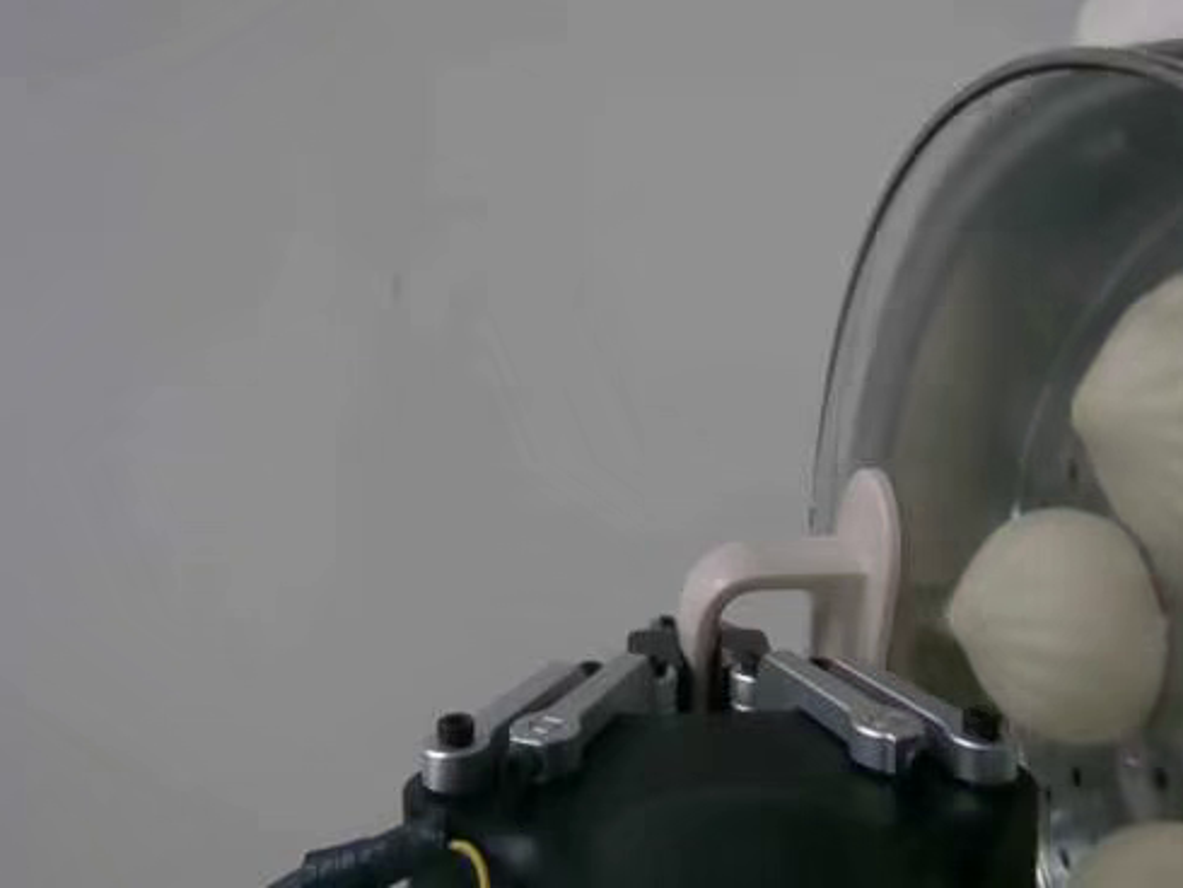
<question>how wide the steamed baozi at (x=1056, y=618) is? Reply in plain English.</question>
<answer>Somewhere near 60 millimeters.</answer>
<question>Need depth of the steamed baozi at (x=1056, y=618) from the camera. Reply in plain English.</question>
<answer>I'd estimate 240 millimeters.</answer>
